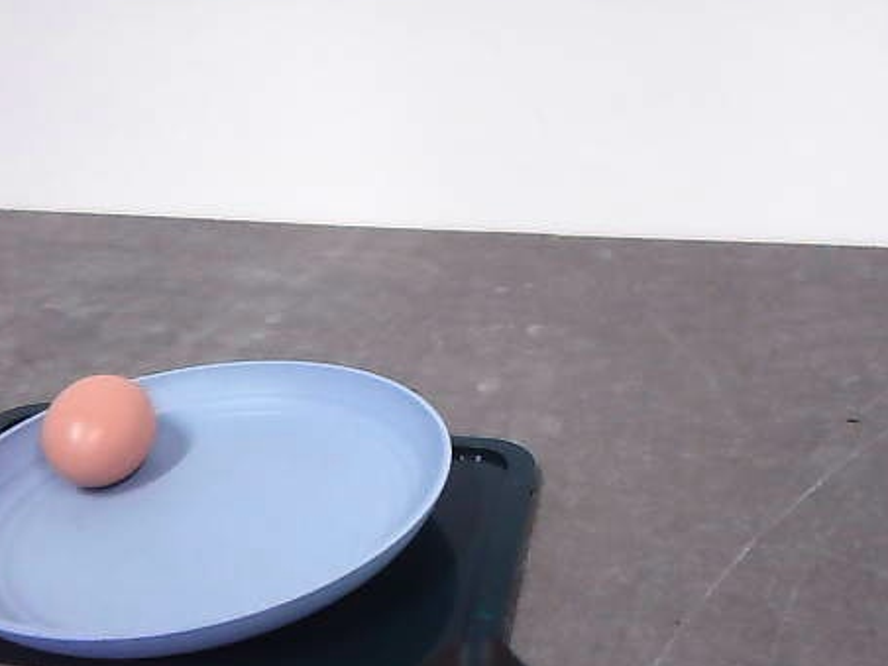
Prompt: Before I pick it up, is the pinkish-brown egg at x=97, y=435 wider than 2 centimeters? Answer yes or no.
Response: Yes.

